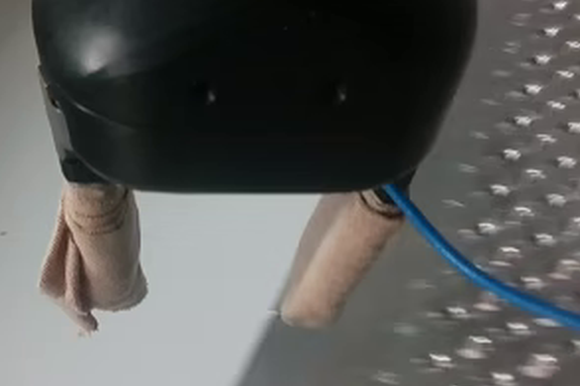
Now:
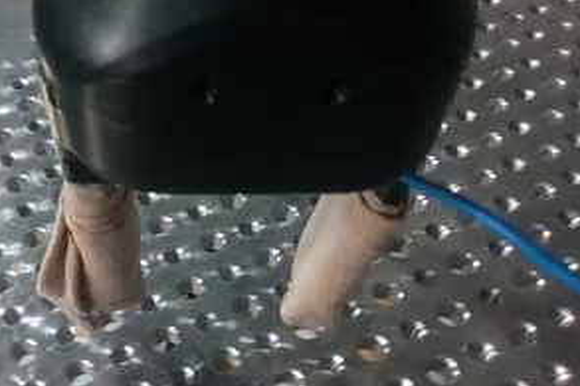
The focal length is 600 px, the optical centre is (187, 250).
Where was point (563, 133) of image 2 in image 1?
out of view
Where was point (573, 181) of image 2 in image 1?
out of view
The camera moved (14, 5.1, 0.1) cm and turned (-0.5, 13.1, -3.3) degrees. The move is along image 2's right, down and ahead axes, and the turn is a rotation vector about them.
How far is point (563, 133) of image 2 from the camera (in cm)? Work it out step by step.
In image 1: out of view, so can't triangulate
Estimated depth ≈ 22.8 cm
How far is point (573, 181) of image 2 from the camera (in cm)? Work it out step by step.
In image 1: out of view, so can't triangulate
Estimated depth ≈ 21.8 cm
